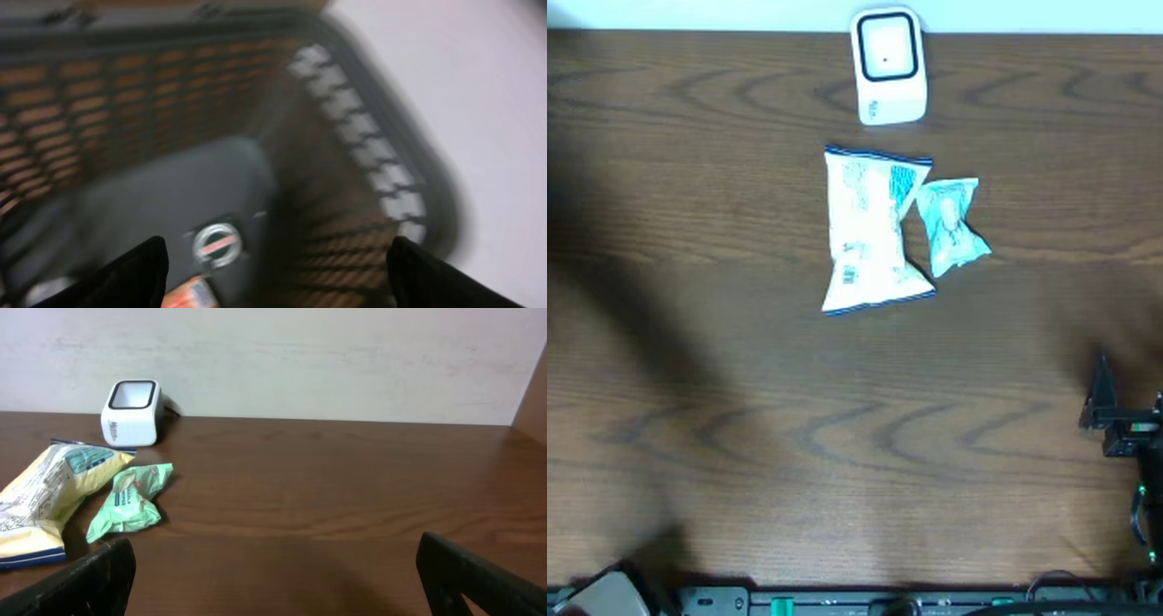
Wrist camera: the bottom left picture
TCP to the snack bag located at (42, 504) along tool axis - 0.162 metres
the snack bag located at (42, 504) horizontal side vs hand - left
